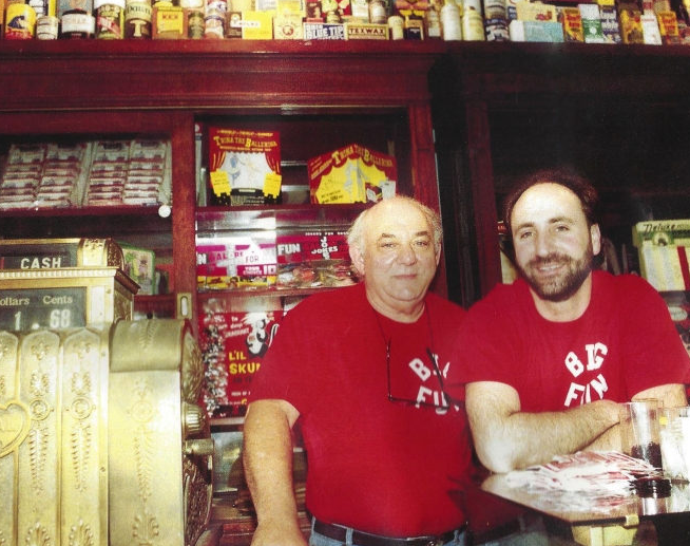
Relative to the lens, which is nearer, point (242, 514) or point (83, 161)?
point (242, 514)

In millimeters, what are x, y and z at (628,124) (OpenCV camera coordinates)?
(1198, -628, 2246)

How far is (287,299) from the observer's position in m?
2.19

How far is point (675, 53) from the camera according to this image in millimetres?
2114

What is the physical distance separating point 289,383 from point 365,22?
146 cm

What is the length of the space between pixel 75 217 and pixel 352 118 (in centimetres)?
117

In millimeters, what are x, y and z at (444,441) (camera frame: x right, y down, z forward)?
(265, 448, 1401)

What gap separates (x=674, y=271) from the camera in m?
2.21

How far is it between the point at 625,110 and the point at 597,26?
1.20 ft

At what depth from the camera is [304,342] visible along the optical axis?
1528 mm

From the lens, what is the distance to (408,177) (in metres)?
2.19

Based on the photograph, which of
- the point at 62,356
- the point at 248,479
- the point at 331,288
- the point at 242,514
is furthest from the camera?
the point at 331,288

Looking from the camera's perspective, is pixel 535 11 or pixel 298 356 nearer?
pixel 298 356

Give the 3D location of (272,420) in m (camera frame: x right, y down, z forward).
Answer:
(-0.19, 0.39, 1.39)

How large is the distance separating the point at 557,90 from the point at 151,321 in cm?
194

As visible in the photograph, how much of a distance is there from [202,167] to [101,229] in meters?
0.48

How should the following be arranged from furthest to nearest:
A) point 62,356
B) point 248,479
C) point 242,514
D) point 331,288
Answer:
point 331,288 → point 242,514 → point 248,479 → point 62,356

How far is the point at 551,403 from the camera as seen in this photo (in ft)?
4.57

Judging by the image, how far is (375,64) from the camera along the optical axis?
2059 mm

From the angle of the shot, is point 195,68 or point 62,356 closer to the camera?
point 62,356

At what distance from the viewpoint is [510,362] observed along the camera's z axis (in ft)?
4.55

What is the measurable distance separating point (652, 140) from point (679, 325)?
810mm

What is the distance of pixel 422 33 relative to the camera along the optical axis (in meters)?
2.14
